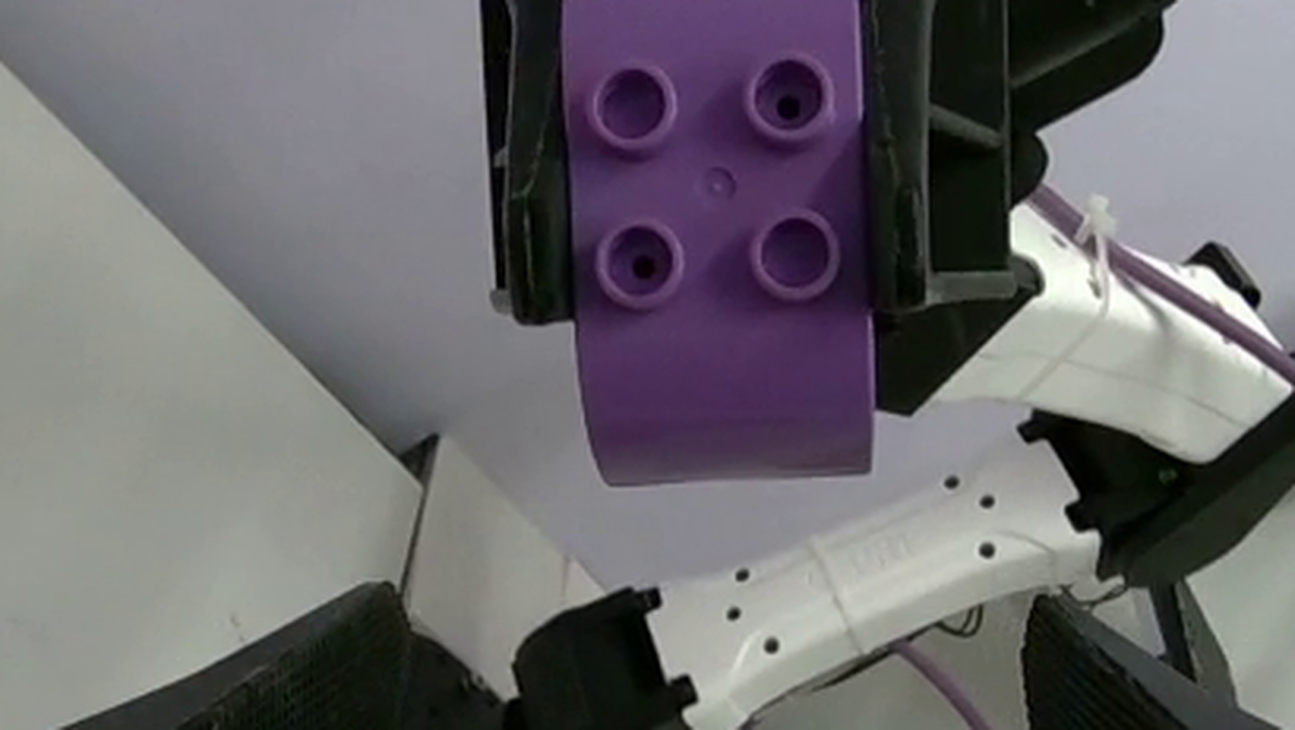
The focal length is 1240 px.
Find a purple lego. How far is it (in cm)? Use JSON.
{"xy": [715, 109], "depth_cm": 12.9}
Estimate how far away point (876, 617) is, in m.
0.530
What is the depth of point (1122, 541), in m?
0.522
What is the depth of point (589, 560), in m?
0.872
